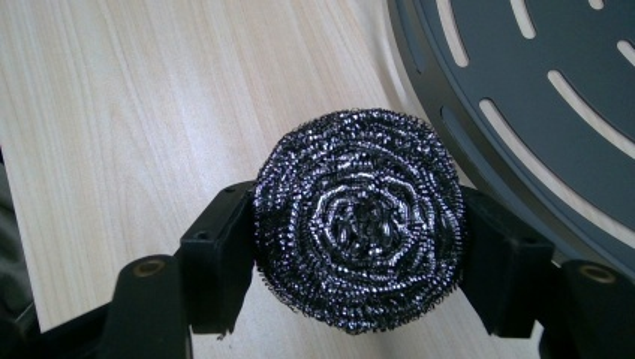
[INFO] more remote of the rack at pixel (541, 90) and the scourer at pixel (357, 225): The rack.
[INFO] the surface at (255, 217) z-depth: 7.1 cm.
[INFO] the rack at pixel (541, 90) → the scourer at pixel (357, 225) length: 16.6 cm.
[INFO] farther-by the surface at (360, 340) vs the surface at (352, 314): 9.6 cm.
